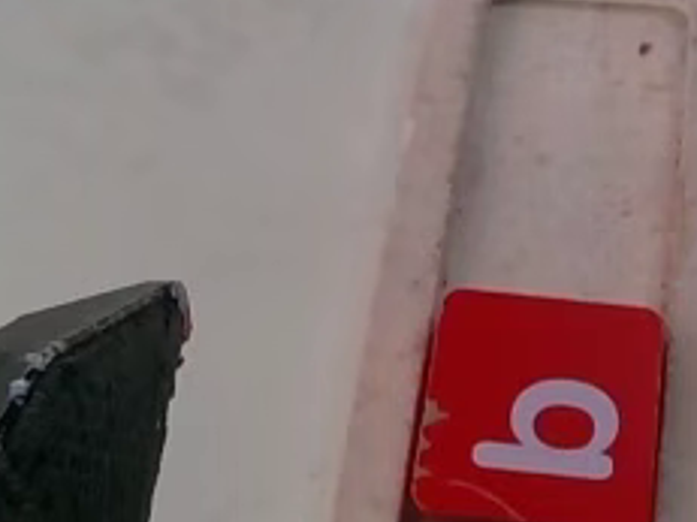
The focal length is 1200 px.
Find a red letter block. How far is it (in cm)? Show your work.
Position in the image: (544, 384)
Opposite edges: (424, 398), (658, 427)
Span in the image = √((658 - 424)² + (427 - 398)²) = 236 px
True span ≈ 3.1 cm
Distance = focal length × true span / span in the image = 1200 × 3.1 / 236 = 15.8 cm
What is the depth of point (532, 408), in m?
0.16
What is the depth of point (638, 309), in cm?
16.1
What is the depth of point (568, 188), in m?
0.18
